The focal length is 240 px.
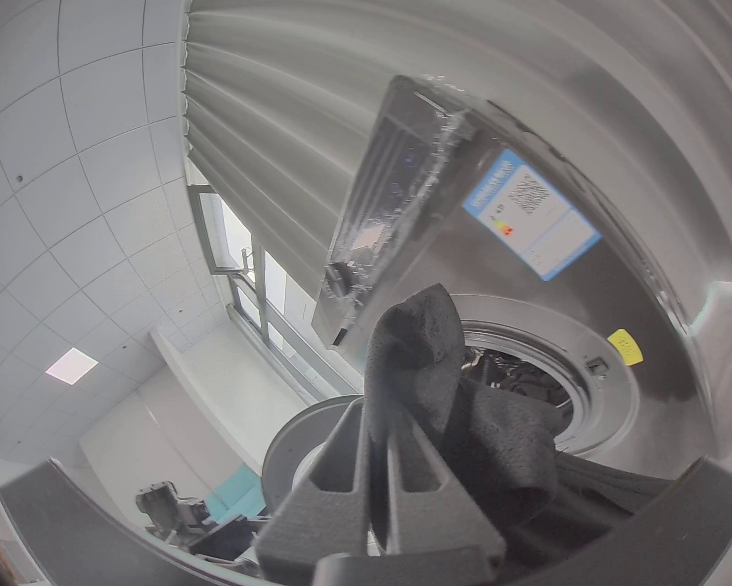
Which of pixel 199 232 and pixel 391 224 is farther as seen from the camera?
pixel 199 232

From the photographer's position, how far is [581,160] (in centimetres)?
34.0

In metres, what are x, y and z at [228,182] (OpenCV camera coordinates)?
(-0.905, -0.701, 1.321)

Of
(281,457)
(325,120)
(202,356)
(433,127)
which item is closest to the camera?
(433,127)

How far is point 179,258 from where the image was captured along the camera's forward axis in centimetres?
226.9

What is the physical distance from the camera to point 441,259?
253 millimetres

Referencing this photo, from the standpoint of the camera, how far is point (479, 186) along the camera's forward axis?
0.18 metres

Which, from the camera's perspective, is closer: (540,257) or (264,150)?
(540,257)

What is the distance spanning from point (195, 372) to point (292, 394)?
5.148 ft

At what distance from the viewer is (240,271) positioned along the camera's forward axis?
9.031ft

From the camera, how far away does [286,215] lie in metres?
1.12

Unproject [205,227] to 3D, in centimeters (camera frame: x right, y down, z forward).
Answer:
(-170.4, -66.9, 217.2)

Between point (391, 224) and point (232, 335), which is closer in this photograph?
point (391, 224)

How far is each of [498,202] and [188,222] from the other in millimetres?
2827

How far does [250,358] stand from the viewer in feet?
11.66

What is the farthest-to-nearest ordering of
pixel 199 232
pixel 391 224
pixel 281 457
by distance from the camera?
pixel 199 232, pixel 281 457, pixel 391 224

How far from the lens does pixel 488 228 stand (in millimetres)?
198

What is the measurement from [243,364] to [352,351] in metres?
3.65

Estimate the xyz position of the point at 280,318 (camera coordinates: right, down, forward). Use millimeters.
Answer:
(-1036, 313, 2794)

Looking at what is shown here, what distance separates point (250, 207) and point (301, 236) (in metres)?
0.46

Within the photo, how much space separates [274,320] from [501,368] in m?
2.71

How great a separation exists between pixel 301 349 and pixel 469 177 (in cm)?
286.6

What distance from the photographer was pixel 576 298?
0.18 metres
